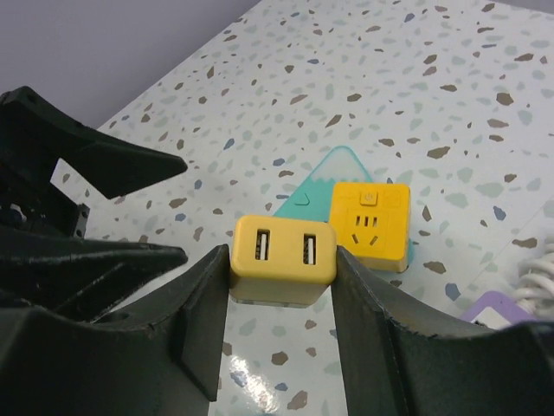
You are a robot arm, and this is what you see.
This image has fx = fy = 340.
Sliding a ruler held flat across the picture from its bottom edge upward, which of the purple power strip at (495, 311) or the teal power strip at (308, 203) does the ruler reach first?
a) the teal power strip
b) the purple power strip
b

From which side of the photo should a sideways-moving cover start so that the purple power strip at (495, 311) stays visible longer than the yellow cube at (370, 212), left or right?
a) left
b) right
a

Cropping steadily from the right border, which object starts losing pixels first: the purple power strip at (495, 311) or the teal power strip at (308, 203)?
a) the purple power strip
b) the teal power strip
a

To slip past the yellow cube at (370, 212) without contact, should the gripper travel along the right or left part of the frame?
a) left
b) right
a

